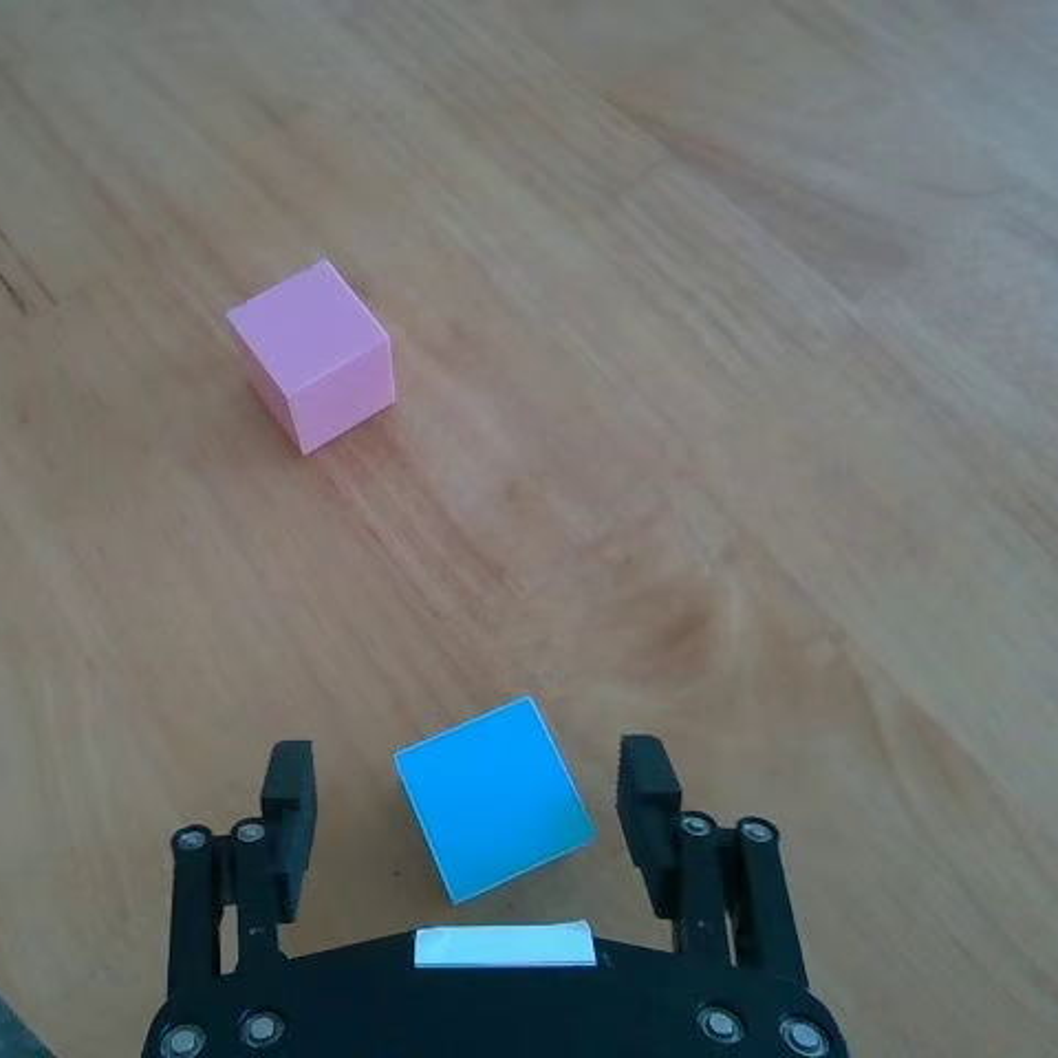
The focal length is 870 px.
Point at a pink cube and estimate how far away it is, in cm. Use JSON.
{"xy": [318, 351], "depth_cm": 21.0}
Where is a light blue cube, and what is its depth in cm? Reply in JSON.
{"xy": [494, 794], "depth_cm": 16.5}
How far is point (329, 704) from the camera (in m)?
0.21
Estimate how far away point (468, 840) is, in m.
0.16
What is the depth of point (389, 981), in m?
0.10
